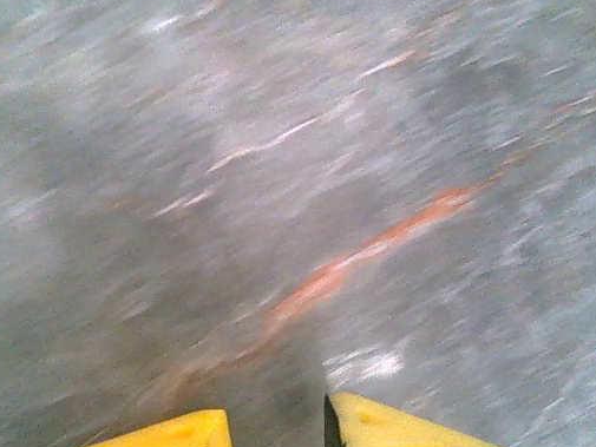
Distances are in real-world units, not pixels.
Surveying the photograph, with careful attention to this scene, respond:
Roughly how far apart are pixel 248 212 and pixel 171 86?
0.027 m

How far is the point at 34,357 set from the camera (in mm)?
79

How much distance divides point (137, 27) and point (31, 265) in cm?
4.6

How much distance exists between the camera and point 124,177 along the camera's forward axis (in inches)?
3.22

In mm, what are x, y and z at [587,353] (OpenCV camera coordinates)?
(75, 34, 124)

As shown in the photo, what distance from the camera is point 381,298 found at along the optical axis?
10.2 centimetres

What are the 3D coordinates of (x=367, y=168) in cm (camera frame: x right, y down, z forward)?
(1.4, -1.1, 9.7)

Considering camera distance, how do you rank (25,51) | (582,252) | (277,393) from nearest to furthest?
(25,51) → (277,393) → (582,252)

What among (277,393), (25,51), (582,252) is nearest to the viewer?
(25,51)

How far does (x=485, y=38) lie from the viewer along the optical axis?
10.3 centimetres

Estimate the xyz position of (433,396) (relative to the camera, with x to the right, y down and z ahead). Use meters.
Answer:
(0.032, 0.041, 0.109)

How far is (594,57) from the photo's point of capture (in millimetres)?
113

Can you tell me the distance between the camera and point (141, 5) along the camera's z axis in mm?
80

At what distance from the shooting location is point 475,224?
10.8 cm

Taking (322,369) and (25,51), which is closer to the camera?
(25,51)

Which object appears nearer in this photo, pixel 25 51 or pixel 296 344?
pixel 25 51

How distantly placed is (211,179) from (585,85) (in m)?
0.091

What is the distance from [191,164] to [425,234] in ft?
0.172

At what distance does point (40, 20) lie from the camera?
7.5 centimetres

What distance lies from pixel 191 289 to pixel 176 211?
0.015 meters

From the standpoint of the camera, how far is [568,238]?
0.384ft

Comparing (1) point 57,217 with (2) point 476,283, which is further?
(2) point 476,283

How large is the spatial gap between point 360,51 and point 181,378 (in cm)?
7.4
